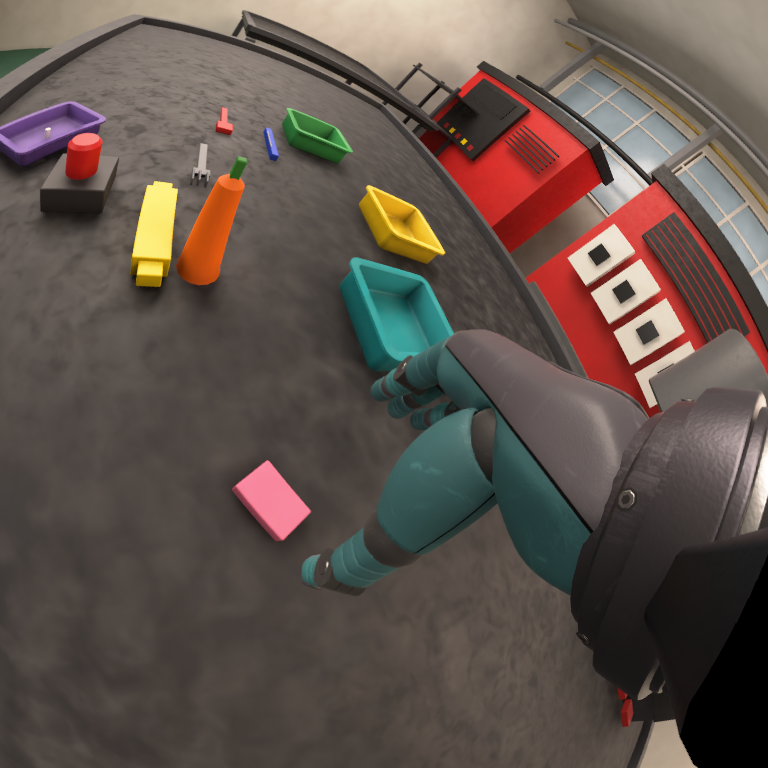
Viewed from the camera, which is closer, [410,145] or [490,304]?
[490,304]

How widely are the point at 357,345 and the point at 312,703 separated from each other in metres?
0.414

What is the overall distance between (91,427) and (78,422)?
1.3cm

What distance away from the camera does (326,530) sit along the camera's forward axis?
11.38 inches

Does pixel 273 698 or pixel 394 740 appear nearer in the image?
pixel 273 698

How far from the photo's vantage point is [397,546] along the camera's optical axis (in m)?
0.092

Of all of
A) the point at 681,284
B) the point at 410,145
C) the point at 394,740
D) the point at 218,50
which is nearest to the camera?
the point at 394,740

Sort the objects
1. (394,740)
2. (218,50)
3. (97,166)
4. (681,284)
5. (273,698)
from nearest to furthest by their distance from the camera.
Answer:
1. (273,698)
2. (394,740)
3. (97,166)
4. (218,50)
5. (681,284)

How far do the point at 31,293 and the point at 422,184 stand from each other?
1.216 m

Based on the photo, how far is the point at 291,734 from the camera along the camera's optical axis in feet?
0.518

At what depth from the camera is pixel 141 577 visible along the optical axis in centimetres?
16.9

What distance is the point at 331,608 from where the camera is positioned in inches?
9.86

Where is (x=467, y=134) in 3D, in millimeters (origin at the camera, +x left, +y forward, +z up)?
(-1042, 3212, 3113)

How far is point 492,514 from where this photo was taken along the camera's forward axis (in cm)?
45.1

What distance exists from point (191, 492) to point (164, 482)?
0.024m

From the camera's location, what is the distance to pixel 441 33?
2.829 metres

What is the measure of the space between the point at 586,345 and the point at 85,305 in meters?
3.089

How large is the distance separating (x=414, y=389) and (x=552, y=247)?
5469 millimetres

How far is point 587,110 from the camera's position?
11.240 feet

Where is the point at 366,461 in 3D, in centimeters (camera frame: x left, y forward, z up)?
(1.9, 35.8, -8.6)

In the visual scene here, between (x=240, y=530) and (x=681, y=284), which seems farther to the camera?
(x=681, y=284)

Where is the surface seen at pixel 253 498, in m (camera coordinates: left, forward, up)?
(0.107, 0.245, -0.094)

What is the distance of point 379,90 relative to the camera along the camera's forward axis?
1831 mm
